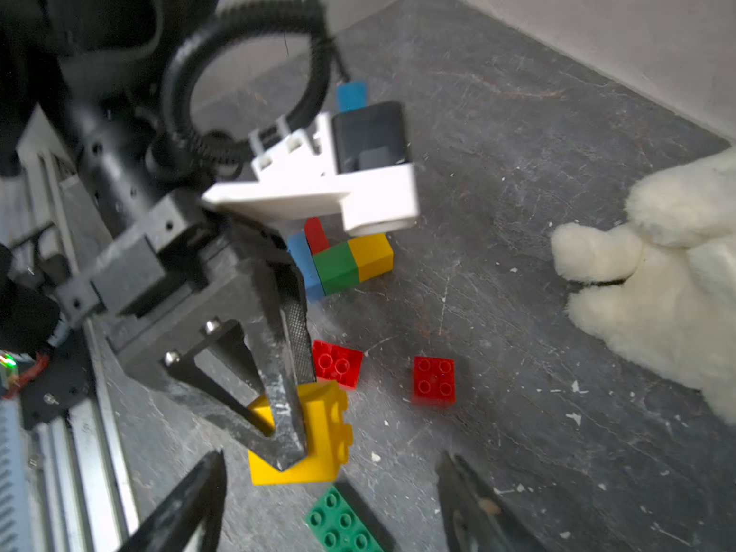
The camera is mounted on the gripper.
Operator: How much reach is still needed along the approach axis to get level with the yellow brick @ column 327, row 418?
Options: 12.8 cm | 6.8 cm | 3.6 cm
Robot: 3.6 cm
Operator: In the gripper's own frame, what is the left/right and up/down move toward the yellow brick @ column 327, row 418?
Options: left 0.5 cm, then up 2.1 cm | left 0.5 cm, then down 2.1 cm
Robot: left 0.5 cm, then down 2.1 cm
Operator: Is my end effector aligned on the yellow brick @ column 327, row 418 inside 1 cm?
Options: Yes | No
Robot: No
